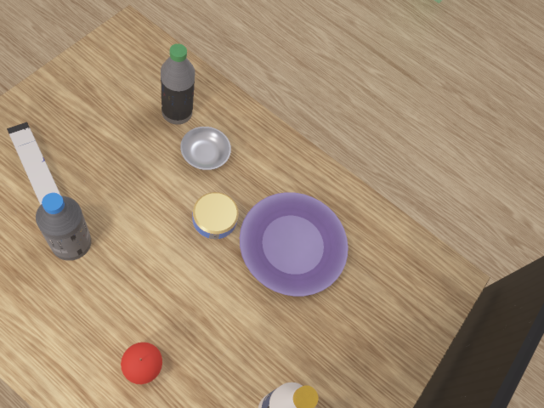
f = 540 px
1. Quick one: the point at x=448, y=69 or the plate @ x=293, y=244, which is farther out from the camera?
the point at x=448, y=69
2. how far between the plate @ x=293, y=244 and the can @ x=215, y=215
about 0.160 m
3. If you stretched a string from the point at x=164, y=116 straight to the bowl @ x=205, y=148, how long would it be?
about 0.108 m
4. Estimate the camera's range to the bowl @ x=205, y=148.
about 1.083 m
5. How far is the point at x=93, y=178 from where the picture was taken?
about 1.018 m
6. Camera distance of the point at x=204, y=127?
about 1.080 m
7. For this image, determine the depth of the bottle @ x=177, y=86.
about 0.986 m
